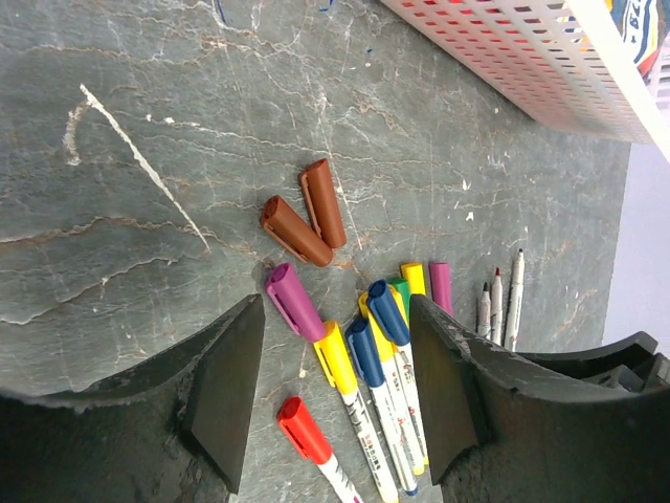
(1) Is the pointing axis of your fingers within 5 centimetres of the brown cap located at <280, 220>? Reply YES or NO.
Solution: YES
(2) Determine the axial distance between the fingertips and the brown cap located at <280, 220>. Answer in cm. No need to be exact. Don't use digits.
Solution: Four centimetres
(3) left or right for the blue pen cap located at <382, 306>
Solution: Right
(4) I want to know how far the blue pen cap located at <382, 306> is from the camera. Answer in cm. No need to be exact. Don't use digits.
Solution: Twenty-one centimetres
